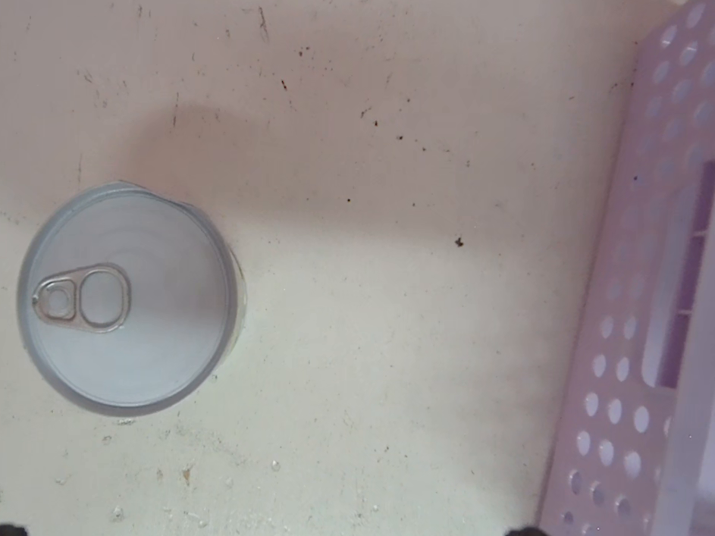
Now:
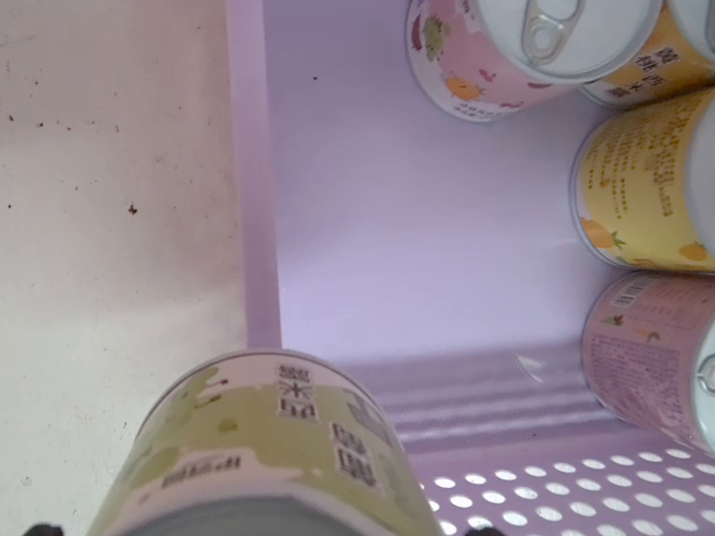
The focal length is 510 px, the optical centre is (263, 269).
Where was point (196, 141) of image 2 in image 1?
[540, 199]
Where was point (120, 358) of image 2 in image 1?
[404, 380]
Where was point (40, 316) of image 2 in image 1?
[342, 311]
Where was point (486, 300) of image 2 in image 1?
out of view
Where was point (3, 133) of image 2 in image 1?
[365, 133]
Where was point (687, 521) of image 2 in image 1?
out of view
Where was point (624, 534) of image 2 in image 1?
out of view
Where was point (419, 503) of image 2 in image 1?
moved
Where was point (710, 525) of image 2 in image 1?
out of view
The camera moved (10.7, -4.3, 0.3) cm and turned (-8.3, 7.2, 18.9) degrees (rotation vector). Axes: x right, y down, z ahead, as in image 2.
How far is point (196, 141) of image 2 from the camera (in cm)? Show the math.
Match in image 1: (540, 199)
Lens distortion: small, but non-square pixels can throw off triangulation
Depth by eye: about 23.5 cm
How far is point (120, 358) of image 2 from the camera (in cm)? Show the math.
Match in image 1: (404, 380)
Lens distortion: small
Corrected for the turn = (404, 380) rotated by (8.3, -7.2, -18.9) degrees = (352, 265)
Shift in x = 352 - 120 = 232 px
Pixels from centre = 352 - 263 = 89 px
Depth = (focal length * move right - pixels from centre * move ahead) / shift = (510 * 10.7 - 89 * 0.3) / 232 = (5457 - 26.7) / 232 = 5430.3 / 232 = 23.4 cm
